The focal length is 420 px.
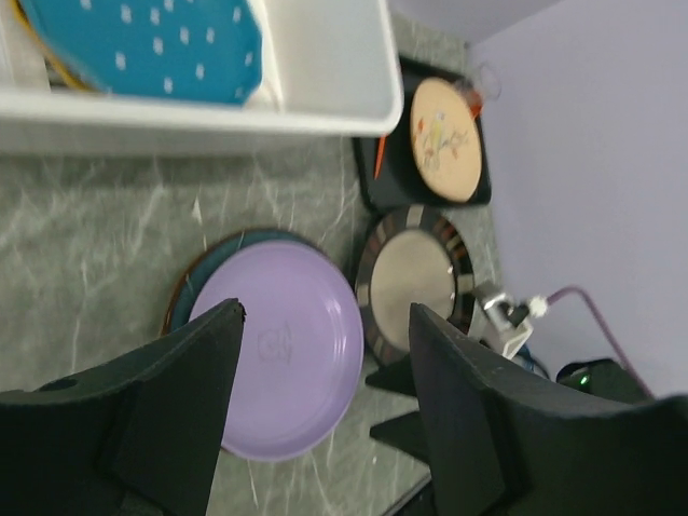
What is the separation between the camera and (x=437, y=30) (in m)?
0.759

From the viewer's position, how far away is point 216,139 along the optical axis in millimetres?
341

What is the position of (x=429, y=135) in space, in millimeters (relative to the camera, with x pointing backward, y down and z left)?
(-689, -200, -140)

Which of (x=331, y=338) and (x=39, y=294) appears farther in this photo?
(x=331, y=338)

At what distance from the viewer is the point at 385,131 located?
0.362 metres

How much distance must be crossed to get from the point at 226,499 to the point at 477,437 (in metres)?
0.417

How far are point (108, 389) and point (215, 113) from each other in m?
0.215

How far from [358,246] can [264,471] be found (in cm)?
29.0

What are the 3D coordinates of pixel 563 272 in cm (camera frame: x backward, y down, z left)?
(-80.2, 2.8, -41.9)

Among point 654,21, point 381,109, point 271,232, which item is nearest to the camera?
point 381,109

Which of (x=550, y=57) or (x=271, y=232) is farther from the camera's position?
(x=550, y=57)

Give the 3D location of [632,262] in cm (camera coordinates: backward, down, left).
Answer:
(-72.0, 0.8, -49.6)

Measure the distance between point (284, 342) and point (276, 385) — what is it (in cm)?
4.2

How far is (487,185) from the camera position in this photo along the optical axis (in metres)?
0.783

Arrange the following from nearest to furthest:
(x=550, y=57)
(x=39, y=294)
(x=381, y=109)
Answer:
(x=39, y=294) < (x=381, y=109) < (x=550, y=57)

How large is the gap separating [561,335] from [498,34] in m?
0.596

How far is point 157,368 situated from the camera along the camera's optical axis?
85 mm

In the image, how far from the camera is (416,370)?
13.5 cm

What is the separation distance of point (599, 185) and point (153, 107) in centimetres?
75.1

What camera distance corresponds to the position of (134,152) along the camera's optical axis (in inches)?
14.61

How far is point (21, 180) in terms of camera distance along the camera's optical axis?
0.321 meters

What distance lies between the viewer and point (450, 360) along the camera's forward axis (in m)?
0.093
